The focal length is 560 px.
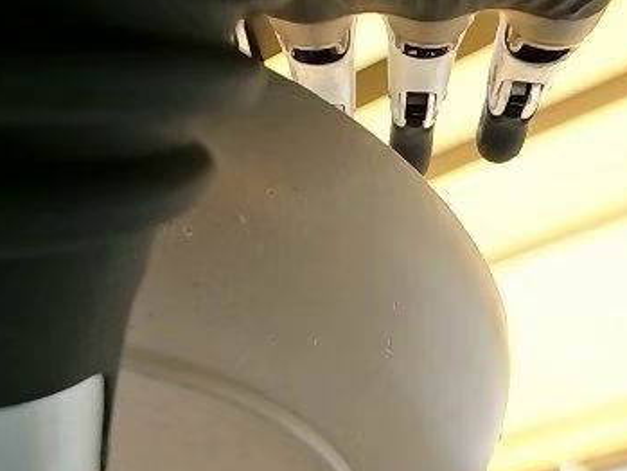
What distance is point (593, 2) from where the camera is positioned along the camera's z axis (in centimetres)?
11.6

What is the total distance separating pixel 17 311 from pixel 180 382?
50 mm

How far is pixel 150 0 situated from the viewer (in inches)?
2.24

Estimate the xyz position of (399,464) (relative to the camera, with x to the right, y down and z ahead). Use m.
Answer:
(0.022, 0.058, 0.137)

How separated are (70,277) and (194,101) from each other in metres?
0.024

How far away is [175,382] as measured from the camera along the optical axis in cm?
10.9

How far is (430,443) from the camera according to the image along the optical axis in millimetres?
139

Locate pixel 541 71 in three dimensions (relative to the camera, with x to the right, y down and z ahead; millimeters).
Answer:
(63, -45, 163)

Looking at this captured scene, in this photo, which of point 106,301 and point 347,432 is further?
point 347,432

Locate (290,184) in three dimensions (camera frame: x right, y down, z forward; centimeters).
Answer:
(-0.5, -1.0, 11.8)

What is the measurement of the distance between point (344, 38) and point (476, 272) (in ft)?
0.221

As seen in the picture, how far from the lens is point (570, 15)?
12.2 cm

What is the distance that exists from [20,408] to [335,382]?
67 millimetres

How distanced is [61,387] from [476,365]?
106 mm

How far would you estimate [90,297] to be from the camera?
0.068 metres

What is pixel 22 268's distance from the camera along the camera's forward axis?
2.42 inches

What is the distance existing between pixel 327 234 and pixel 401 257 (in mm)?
18

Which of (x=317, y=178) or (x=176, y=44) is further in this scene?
(x=317, y=178)

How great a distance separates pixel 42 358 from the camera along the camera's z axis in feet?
0.226

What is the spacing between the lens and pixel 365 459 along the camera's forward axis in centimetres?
13.2

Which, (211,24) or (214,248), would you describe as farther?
(214,248)
